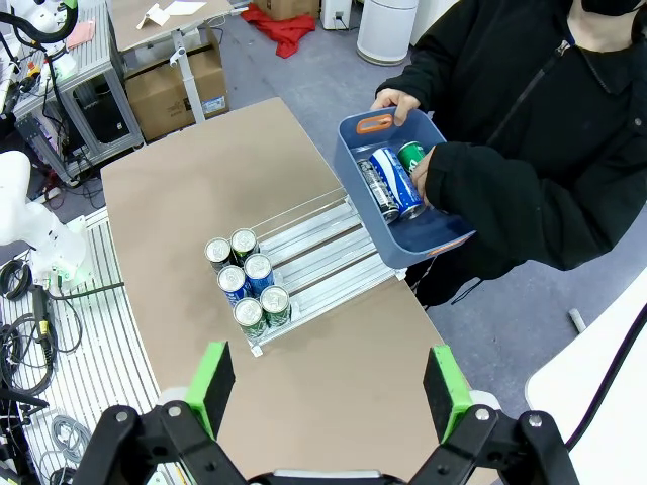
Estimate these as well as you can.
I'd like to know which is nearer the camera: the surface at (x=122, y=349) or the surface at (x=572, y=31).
The surface at (x=572, y=31)
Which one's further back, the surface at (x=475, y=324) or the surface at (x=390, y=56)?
The surface at (x=390, y=56)
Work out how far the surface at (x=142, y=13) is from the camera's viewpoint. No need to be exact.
144 cm
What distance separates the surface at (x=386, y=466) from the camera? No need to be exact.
64 cm
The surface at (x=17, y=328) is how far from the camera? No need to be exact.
82 cm
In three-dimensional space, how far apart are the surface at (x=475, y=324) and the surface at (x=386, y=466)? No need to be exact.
129 cm
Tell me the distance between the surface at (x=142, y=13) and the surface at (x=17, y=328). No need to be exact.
161 cm
